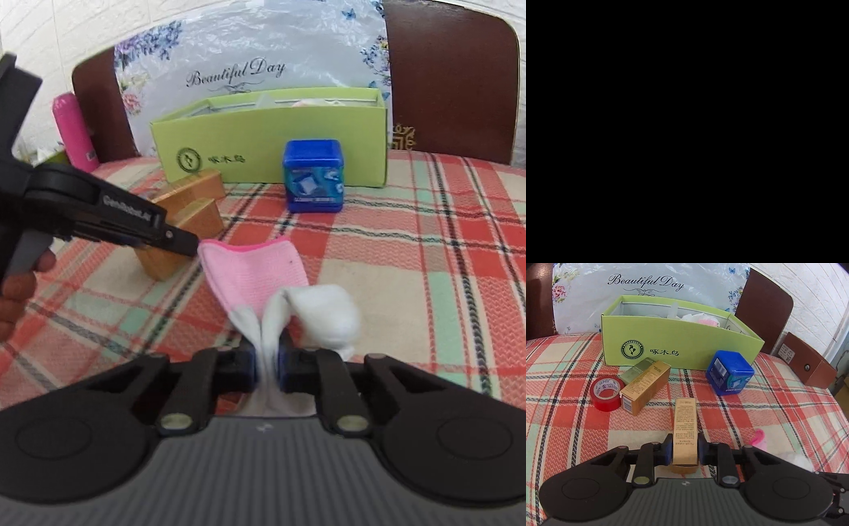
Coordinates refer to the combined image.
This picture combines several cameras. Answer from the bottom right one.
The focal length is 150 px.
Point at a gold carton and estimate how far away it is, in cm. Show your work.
Location: (685, 427)
Endpoints: (673, 431), (697, 432)
Size in the image = sqrt((697 - 673)^2 + (432 - 431)^2) = 24 px
Real size ≈ 2.2 cm
Distance from the camera = focal length * real size / size in the image = 150 * 2.2 / 24 = 13.8 cm
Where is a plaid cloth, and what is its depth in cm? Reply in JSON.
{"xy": [576, 425], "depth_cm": 14.3}
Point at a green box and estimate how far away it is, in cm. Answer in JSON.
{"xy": [679, 344], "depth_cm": 21.5}
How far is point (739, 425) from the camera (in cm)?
20.8
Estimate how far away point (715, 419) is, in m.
0.204
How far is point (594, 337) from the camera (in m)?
0.269
